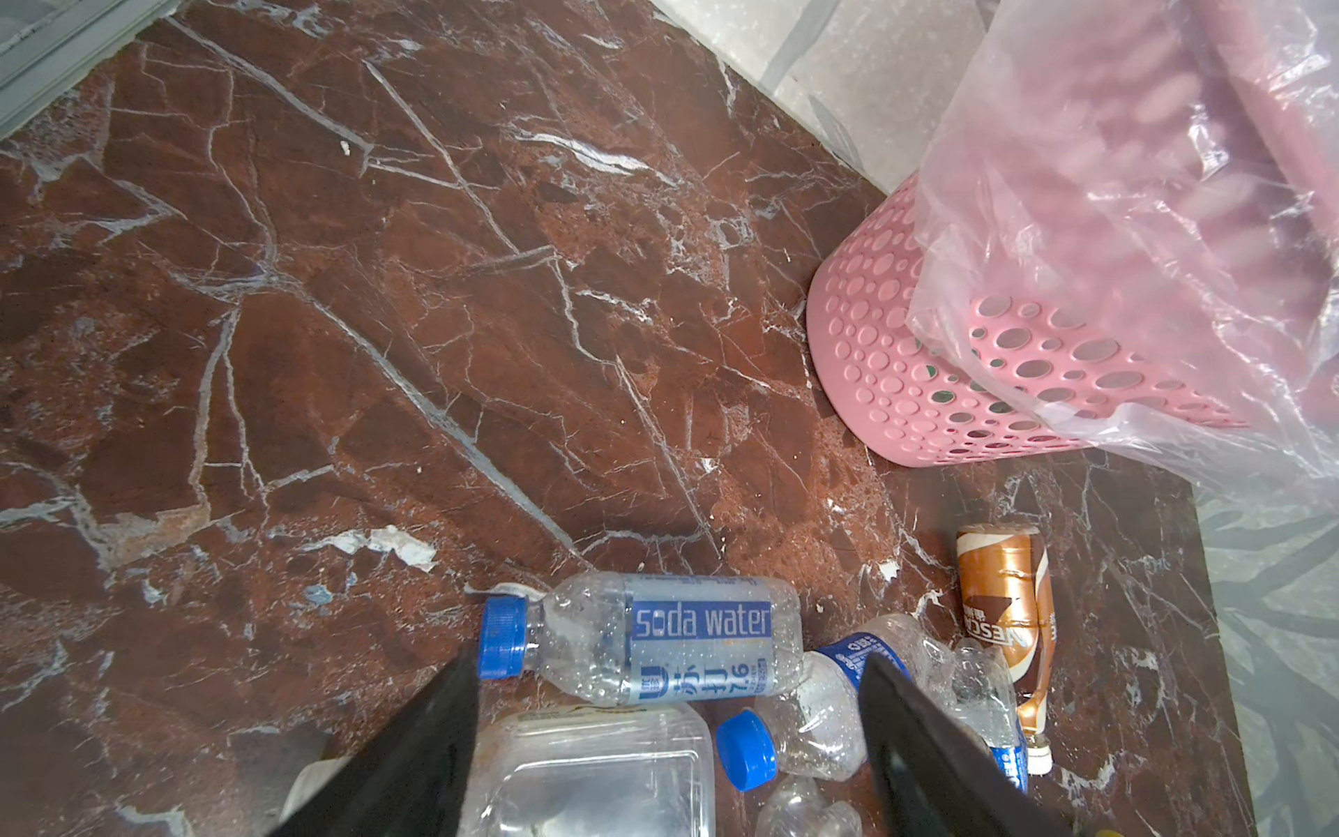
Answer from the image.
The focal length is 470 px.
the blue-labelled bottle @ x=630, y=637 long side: 15.7 centimeters
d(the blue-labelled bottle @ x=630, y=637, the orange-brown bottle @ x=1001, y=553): 30.4 centimeters
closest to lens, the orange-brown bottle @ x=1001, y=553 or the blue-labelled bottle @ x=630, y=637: the blue-labelled bottle
